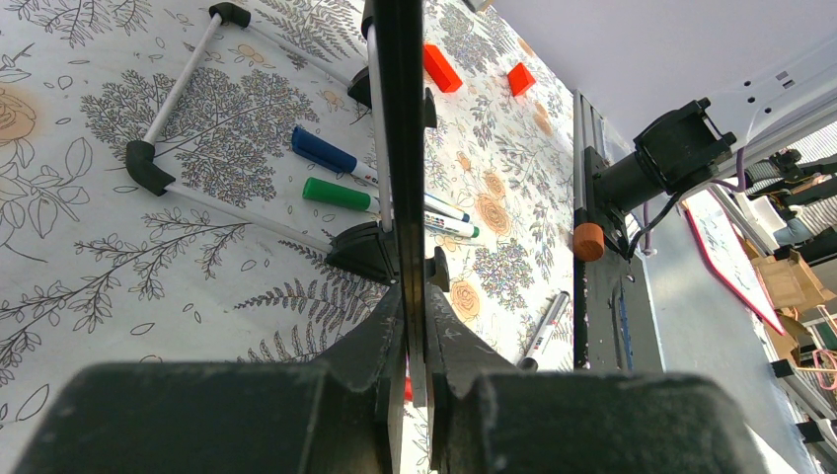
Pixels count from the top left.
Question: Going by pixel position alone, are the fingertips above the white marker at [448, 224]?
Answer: No.

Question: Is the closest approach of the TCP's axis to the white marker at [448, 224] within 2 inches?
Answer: No.

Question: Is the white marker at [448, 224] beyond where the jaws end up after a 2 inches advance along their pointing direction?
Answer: Yes.

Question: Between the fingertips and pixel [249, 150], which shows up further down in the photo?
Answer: The fingertips.

